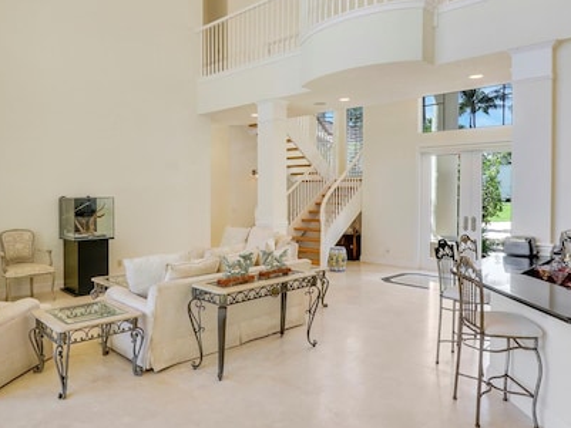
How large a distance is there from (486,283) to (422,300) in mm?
3179

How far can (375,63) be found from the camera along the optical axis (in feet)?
16.9

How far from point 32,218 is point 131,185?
1701mm

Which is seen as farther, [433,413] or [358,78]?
[358,78]

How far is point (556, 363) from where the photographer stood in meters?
3.23

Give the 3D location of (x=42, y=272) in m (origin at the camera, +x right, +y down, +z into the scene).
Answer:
(-3.18, 0.76, 5.58)

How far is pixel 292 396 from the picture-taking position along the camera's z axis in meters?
3.55

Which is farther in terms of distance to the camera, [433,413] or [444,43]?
[444,43]

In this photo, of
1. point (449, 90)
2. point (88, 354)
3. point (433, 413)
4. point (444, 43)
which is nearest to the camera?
point (433, 413)

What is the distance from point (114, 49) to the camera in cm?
691

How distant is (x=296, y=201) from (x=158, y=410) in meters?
7.43

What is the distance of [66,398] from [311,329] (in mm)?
2686

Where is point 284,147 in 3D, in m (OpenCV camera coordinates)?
(-0.04, -1.12, 7.48)

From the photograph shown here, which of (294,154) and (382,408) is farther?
(294,154)

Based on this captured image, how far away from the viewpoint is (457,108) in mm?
8671

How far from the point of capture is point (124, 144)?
714cm

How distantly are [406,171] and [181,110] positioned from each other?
15.1 feet

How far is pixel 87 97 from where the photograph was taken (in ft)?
21.6

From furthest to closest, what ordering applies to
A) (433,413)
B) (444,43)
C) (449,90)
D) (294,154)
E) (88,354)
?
(294,154) → (449,90) → (444,43) → (88,354) → (433,413)

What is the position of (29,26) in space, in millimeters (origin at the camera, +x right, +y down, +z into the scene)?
(-3625, -2660, 5861)

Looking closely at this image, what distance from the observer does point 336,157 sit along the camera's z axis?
38.5ft

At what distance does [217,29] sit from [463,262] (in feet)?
22.7

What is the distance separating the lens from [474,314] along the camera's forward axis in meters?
3.44
